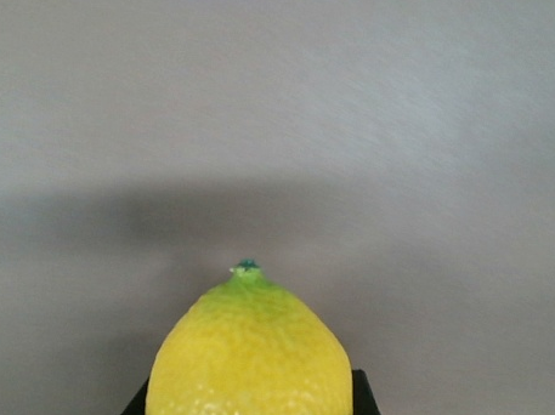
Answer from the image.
> How far away does the spot at pixel (3, 134) sit from the point where this was shot? Give it in cm. Tell me briefly.
20.6 cm from the camera.
> How far is the spot at pixel (333, 72) to the spot at pixel (435, 121)? Give it in cm. Tell me briefly.
Best guess: 4.8 cm.
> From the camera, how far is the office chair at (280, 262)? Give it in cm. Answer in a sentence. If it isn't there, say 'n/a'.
n/a
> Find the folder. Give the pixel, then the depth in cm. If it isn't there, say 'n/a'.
n/a
> Distance of the lemon at (250, 398) from the lens? Give it in cm. Tell me briefly. If it isn't there, say 'n/a'.
10.3 cm or so.
